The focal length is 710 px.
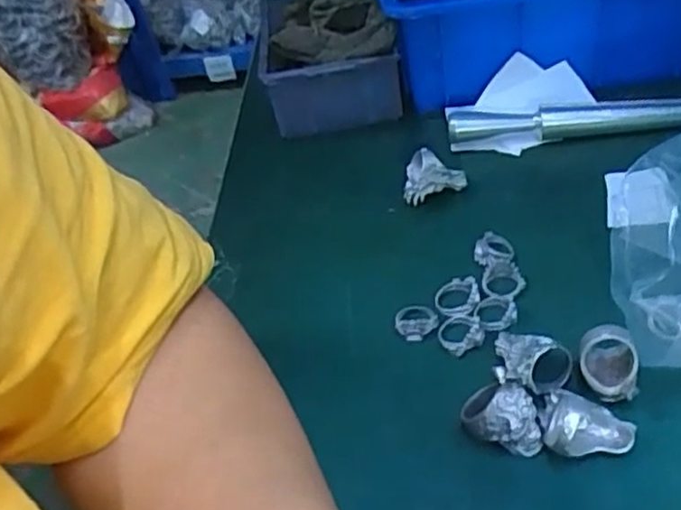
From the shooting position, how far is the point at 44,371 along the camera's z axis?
22.7cm

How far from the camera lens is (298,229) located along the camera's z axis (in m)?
0.449

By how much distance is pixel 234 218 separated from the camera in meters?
0.463

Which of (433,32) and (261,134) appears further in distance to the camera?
(261,134)

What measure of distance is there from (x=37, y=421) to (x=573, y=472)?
0.666 ft

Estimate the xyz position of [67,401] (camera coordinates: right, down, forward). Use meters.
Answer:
(-0.084, 0.046, 0.235)

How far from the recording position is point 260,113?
0.516 meters

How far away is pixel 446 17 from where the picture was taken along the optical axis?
1.525ft

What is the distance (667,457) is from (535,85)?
0.948ft

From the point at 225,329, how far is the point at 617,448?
0.169m

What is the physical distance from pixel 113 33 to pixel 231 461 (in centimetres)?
222.7

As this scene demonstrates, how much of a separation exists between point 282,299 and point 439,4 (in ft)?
0.713

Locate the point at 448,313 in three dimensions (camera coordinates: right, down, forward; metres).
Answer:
(0.057, 0.030, 0.362)

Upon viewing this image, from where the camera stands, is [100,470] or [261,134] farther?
[261,134]

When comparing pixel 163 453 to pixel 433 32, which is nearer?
pixel 163 453

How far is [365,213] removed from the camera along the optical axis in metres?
0.447

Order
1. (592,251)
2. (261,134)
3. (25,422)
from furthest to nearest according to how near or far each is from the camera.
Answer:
(261,134), (592,251), (25,422)

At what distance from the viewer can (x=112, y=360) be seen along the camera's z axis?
249 mm

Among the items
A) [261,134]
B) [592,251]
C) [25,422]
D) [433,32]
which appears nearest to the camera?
[25,422]

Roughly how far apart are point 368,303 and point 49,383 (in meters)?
0.186

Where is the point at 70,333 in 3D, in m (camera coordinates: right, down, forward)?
(-0.077, 0.023, 0.219)

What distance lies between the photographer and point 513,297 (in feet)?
1.177

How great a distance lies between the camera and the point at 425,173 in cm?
42.5
